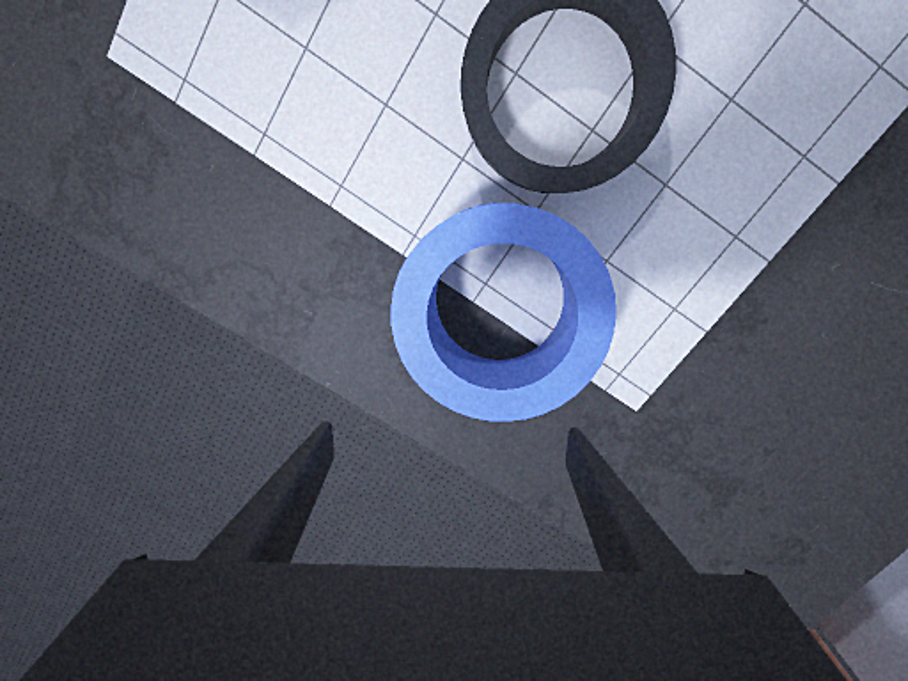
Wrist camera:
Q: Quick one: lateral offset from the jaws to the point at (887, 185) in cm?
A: My estimate is 23.2 cm to the right.
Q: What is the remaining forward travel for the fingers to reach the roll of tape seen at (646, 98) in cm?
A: Roughly 11.3 cm ahead of the tips.
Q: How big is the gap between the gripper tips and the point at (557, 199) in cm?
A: 16.5 cm in a straight line.
